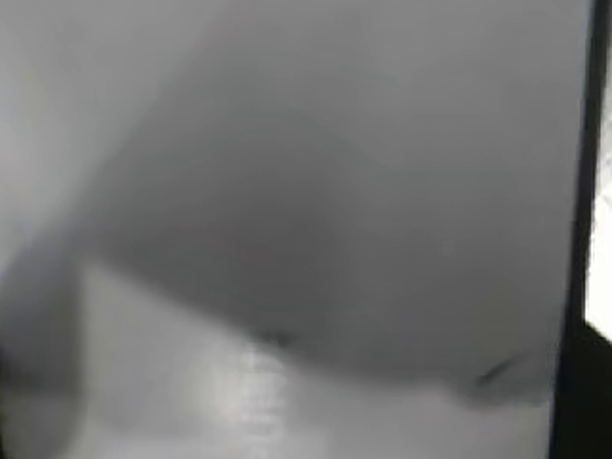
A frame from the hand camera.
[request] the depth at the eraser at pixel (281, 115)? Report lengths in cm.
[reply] 9.2 cm
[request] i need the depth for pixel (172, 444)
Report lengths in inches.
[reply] 4.2 in
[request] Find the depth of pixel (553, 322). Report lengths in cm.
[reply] 9.8 cm
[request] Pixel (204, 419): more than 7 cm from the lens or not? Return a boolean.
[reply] True
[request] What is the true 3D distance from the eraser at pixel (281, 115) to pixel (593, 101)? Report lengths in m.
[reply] 0.051 m
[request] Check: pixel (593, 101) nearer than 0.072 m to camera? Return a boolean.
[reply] False
